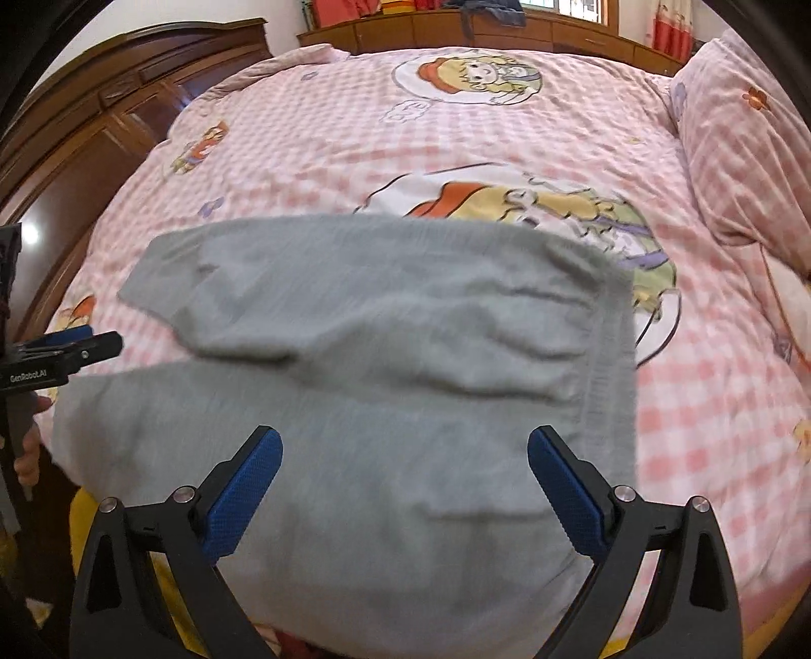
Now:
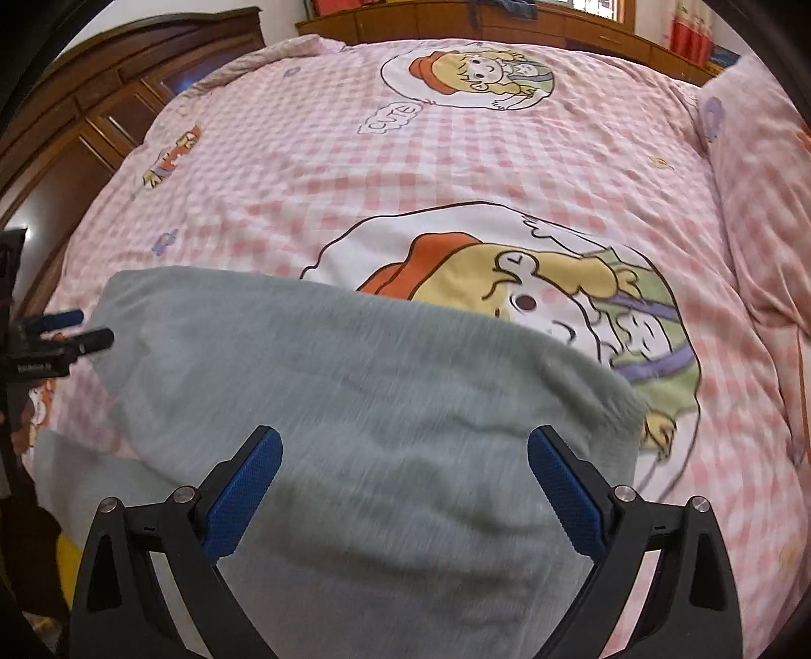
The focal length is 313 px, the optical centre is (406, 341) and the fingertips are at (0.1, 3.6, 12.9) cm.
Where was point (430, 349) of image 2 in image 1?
[467, 245]
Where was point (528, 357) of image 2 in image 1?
[538, 245]
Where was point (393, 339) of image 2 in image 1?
[437, 241]
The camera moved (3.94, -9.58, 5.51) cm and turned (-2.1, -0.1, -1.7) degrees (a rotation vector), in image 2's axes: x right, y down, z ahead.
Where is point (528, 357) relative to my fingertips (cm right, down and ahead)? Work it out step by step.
In image 1: (538, 245)
Lens distortion: too large to triangulate
Depth by eye: about 18.2 cm
Right of the camera: about 7.5 cm
Down from the camera: about 1.0 cm
Offset = (right, down, depth) - fingertips = (7.5, 1.0, 18.2) - (0.1, 3.6, 12.9) = (7.4, -2.6, 5.3) cm
Is that point where the fingertips would close? no
